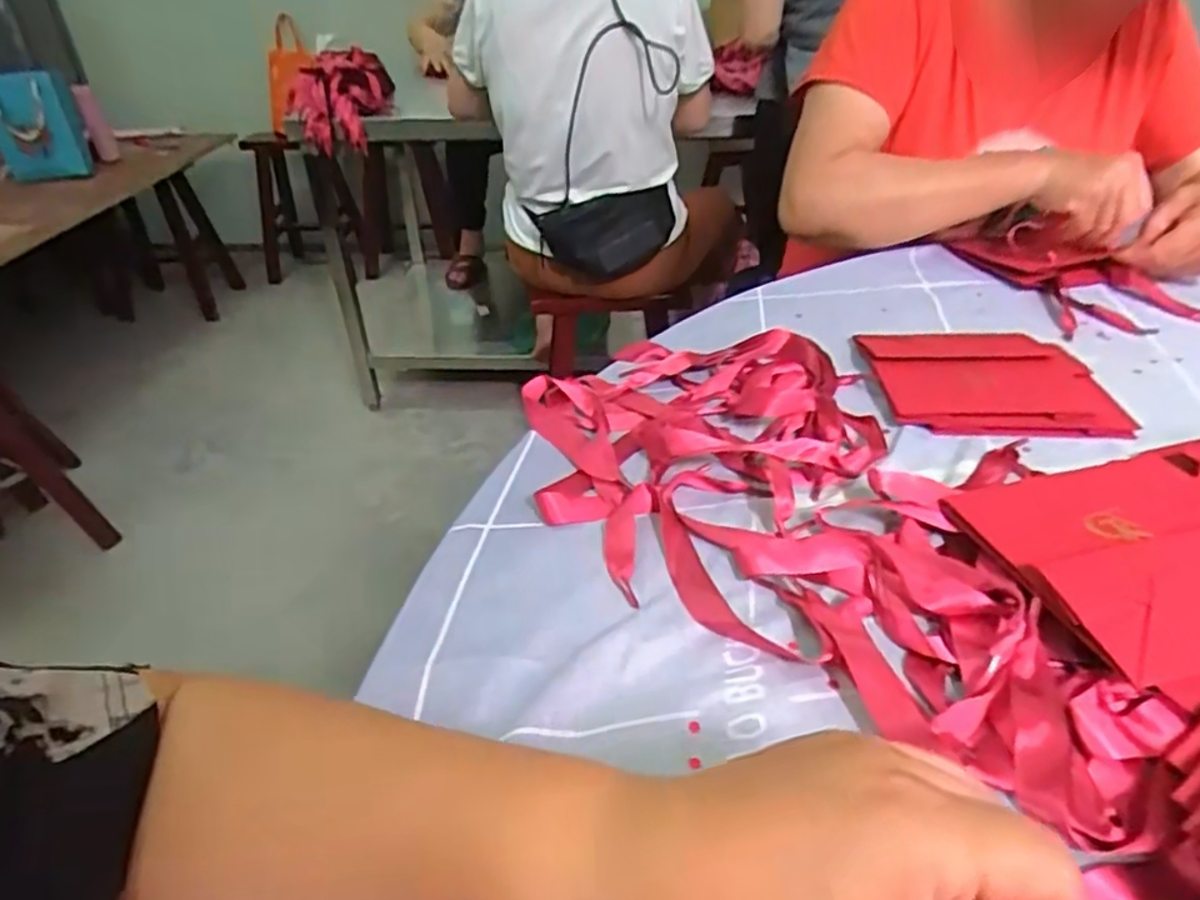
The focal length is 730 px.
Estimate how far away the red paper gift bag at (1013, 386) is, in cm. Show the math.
Edges: (854, 337), (1138, 429)
True size ≈ 22.9 cm
Apparent size = √((1138 − 854)² + (429 − 337)²) = 299 px
Distance from the camera = focal length × true size / apparent size = 730 × 22.9 / 299 = 55.9 cm
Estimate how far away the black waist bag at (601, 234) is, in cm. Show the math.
Edges: (542, 241), (675, 219)
True size ≈ 25.2 cm
Apparent size = √((675 − 542)² + (241 − 219)²) = 135 px
Distance from the camera = focal length × true size / apparent size = 730 × 25.2 / 135 = 136.3 cm
